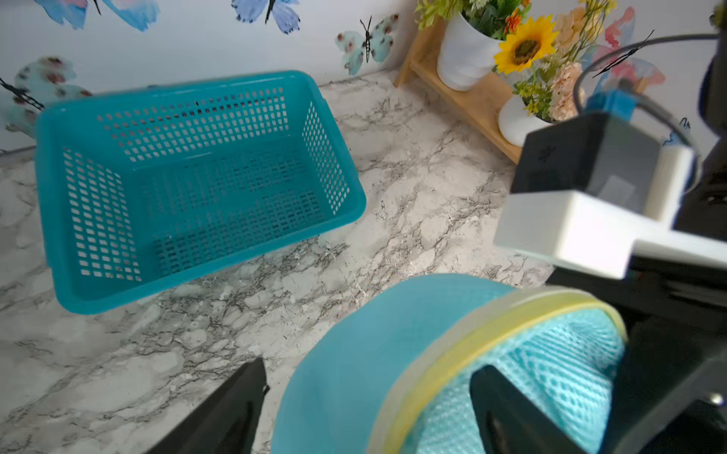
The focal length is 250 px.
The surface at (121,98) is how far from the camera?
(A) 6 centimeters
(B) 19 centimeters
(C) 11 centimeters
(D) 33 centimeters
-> D
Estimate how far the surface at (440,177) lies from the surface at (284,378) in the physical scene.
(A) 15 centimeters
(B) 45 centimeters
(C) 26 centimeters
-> B
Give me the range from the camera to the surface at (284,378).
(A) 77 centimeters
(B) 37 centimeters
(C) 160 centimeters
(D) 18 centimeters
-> B
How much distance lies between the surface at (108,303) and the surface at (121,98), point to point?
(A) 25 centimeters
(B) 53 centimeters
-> A
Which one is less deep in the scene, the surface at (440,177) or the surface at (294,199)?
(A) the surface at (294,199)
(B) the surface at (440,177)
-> A
